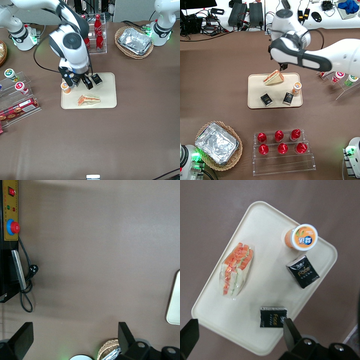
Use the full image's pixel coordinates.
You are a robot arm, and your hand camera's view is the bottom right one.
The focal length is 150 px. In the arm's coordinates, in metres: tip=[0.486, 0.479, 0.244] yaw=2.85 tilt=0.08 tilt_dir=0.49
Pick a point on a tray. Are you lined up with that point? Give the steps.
Tray: at (259, 294)
Going straight down, the gripper lands at: (253, 273)
Error right in the image ≈ 0.015 m
Error up in the image ≈ -0.061 m
Image right, in the arm's axes = (cos(yaw), sin(yaw)) = (cos(2.85), sin(2.85)) = (-0.958, 0.287)
Image up, in the arm's axes = (-sin(yaw), cos(yaw)) = (-0.287, -0.958)
Move = error right * image right + error up * image up = 0.015 * (-0.958, 0.287) + (-0.061) * (-0.287, -0.958) = (0.003, 0.063) m
Goal = tip + move = (0.486, 0.479) + (0.003, 0.063) = (0.489, 0.542) m
Distance to move = sqrt(0.003^2 + 0.063^2) = 0.063 m
Lined up (within 0.02 m)? 0.063 >= 0.02, so no
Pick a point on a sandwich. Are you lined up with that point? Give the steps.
Sandwich: at (236, 270)
Going straight down, the gripper lands at: (253, 273)
Error right in the image ≈ -0.029 m
Error up in the image ≈ 0.027 m
Image right, in the arm's axes = (cos(yaw), sin(yaw)) = (cos(2.85), sin(2.85)) = (-0.958, 0.287)
Image up, in the arm's axes = (-sin(yaw), cos(yaw)) = (-0.287, -0.958)
Move = error right * image right + error up * image up = -0.029 * (-0.958, 0.287) + 0.027 * (-0.287, -0.958) = (0.020, -0.034) m
Goal = tip + move = (0.486, 0.479) + (0.020, -0.034) = (0.506, 0.445) m
Distance to move = sqrt(0.020^2 + (-0.034)^2) = 0.039 m
Lined up (within 0.02 m)? 0.039 >= 0.02, so no
